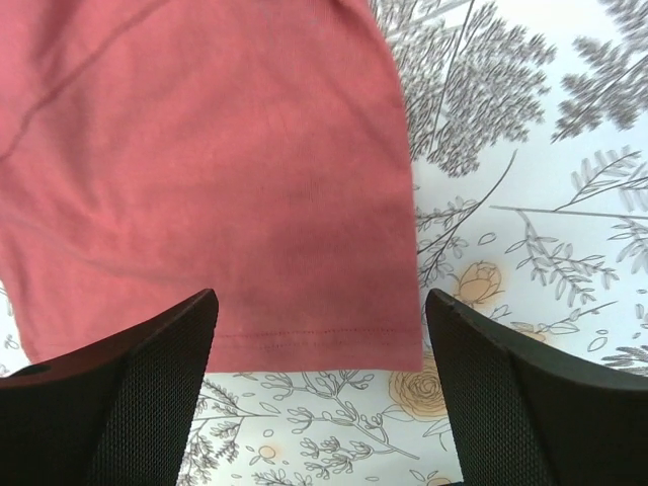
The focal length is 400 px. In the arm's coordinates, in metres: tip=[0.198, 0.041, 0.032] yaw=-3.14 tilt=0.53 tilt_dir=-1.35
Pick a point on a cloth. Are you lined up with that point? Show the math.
Cloth: at (194, 146)
Going straight down, the gripper lands at: (328, 271)
Offset right in the image ≈ -0.055 m
Offset up in the image ≈ 0.052 m
Image right, in the arm's axes = (cos(yaw), sin(yaw)) = (cos(-3.14), sin(-3.14)) = (-1.000, -0.002)
Image up, in the arm's axes = (-sin(yaw), cos(yaw)) = (0.002, -1.000)
Move = offset right * image right + offset up * image up = -0.055 * (-1.000, -0.002) + 0.052 * (0.002, -1.000) = (0.055, -0.052) m
Target = tip + move = (0.198, 0.041) + (0.055, -0.052) = (0.253, -0.011) m
Length of the move = sqrt(0.055^2 + (-0.052)^2) = 0.076 m
Lined up (within 0.02 m)? 0.076 >= 0.02, so no
